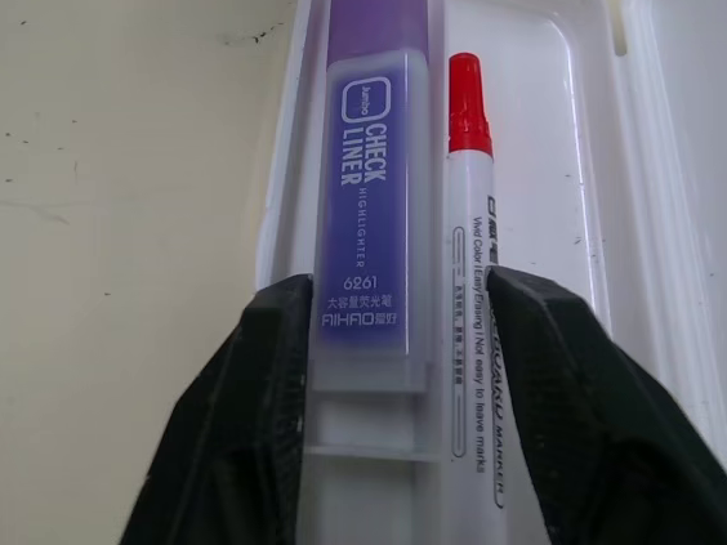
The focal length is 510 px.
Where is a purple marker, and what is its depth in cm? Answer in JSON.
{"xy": [377, 255], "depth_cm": 10.1}
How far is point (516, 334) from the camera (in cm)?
8.3
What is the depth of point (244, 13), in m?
0.151
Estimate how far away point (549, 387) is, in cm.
7.0
